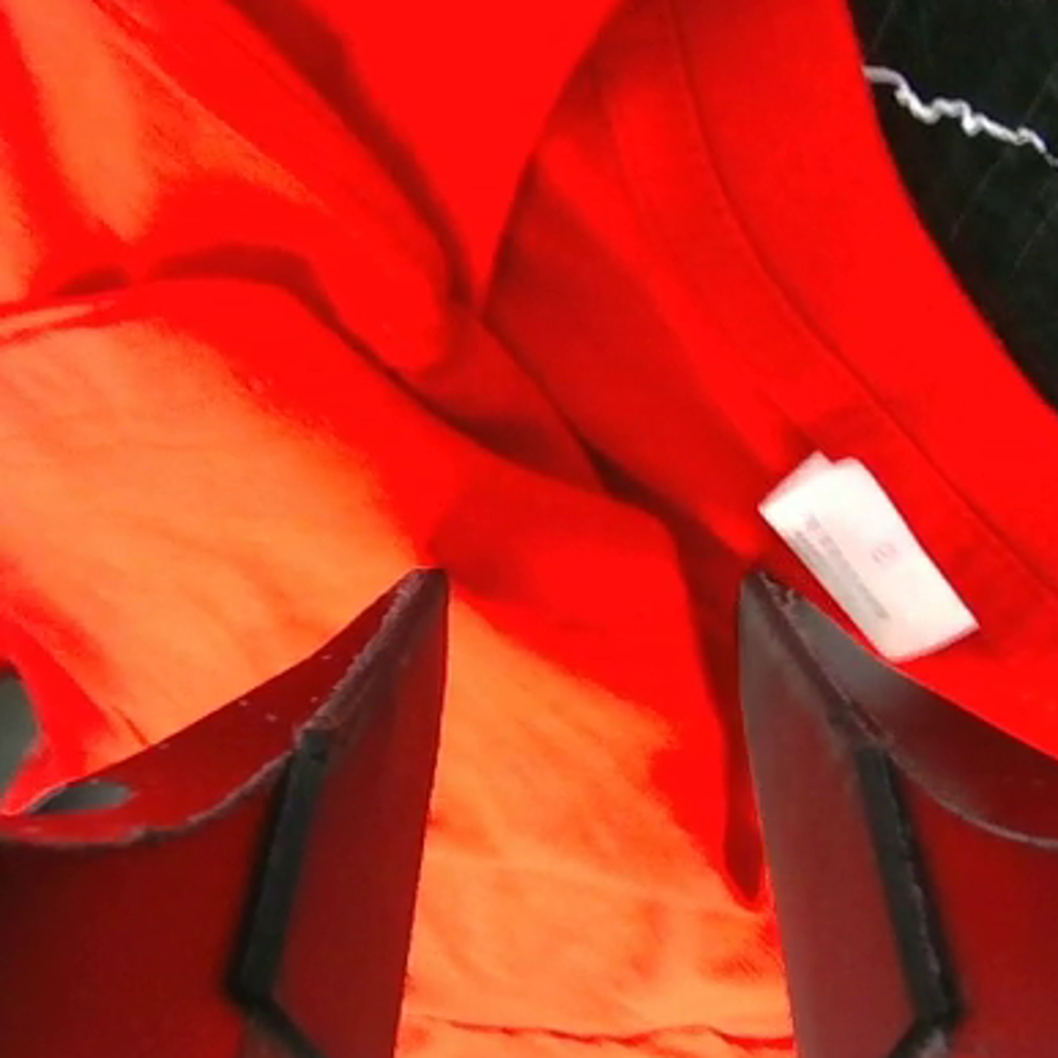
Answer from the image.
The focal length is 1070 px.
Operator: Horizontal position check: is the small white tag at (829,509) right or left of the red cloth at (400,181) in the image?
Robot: right
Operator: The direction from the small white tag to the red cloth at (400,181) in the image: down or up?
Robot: up
